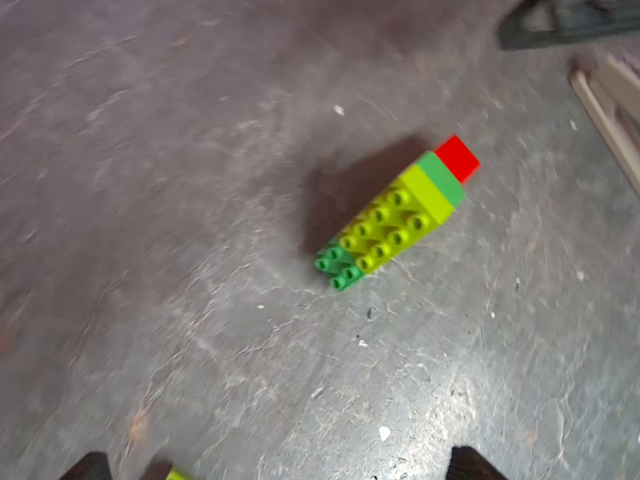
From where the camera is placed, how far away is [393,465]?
0.868 ft

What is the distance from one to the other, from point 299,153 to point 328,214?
0.173ft

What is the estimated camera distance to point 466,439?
0.932ft

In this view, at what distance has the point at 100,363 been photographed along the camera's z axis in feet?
0.76

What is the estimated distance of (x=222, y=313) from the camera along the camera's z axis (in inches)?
10.23

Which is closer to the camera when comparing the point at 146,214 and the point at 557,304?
the point at 146,214

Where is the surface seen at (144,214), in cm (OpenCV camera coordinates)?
(-12.9, -1.7, 26.3)

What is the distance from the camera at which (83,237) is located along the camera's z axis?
0.25 m

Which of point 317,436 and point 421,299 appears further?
point 421,299

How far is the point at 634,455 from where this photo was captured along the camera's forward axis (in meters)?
0.32

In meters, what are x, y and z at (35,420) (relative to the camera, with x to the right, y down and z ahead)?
(-0.179, 0.106, 0.212)

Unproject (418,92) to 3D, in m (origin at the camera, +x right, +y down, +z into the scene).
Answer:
(0.087, -0.124, 0.356)

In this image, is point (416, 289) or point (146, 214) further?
point (416, 289)

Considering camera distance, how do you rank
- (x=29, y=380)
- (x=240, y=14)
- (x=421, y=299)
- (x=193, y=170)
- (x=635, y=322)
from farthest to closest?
1. (x=635, y=322)
2. (x=240, y=14)
3. (x=421, y=299)
4. (x=193, y=170)
5. (x=29, y=380)

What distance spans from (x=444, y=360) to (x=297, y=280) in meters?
0.13

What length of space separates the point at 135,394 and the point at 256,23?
0.30 m

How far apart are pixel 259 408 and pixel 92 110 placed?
0.792 ft

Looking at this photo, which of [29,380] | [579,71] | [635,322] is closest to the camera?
[29,380]

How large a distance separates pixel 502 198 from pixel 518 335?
0.361ft

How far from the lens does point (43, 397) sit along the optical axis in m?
0.22

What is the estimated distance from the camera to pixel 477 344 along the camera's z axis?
0.31 metres

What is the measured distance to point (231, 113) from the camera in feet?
0.99

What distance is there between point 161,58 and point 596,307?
413mm
